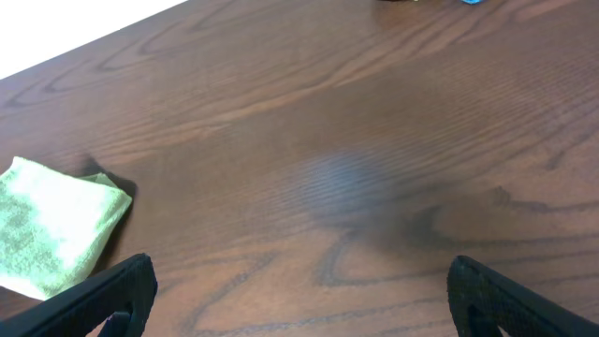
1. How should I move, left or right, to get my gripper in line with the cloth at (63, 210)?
Left
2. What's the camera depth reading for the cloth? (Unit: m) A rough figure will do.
About 0.37 meters
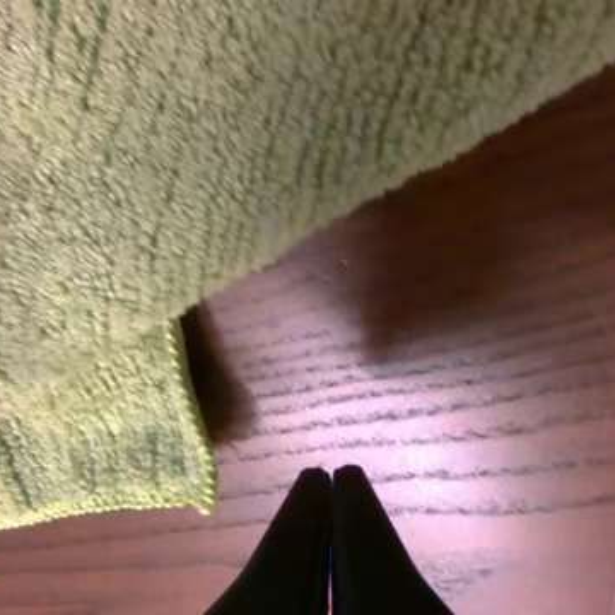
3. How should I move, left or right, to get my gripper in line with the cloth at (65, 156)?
Left
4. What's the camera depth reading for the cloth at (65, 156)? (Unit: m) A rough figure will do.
About 0.10 meters
